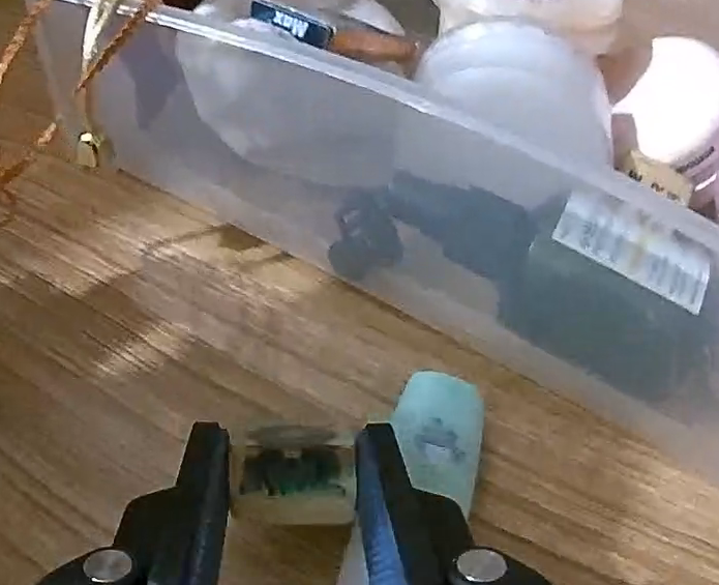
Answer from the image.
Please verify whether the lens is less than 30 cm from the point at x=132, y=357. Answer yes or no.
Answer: yes
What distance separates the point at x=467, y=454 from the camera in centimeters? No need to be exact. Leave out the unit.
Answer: 15
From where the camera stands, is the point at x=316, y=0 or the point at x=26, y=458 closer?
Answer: point at x=26, y=458
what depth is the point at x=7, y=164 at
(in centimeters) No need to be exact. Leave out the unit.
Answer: 21
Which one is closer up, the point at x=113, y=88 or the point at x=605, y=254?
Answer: point at x=605, y=254
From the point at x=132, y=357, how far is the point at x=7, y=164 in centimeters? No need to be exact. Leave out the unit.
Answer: 11
